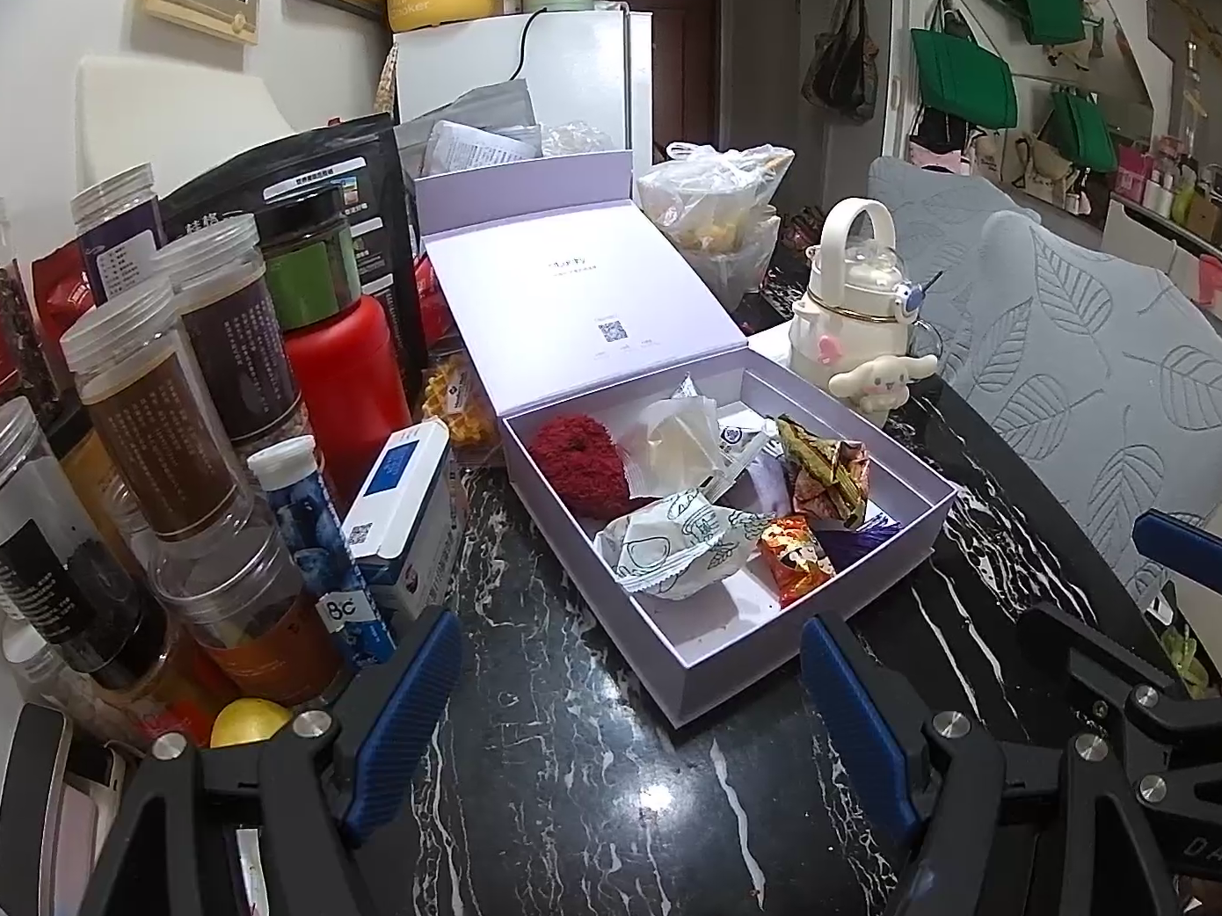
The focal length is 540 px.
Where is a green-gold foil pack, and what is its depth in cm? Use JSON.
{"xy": [827, 473], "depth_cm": 29.3}
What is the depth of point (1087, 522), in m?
0.406
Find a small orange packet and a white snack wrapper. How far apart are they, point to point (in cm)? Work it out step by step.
Small orange packet: at (796, 556), depth ~ 29.3 cm
White snack wrapper: at (673, 552), depth ~ 26.7 cm
Gap in the image plane ~ 7.4 cm
Depth gap = 29.3 - 26.7 = 2.6 cm
Distance = sqrt(gap in the image plane**2 + depth gap**2) = sqrt(7.4**2 + 2.6**2) = 7.8 cm
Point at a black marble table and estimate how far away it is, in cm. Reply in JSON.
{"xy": [594, 798], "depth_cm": 22.0}
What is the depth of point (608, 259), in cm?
45.9
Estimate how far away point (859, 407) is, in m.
0.378
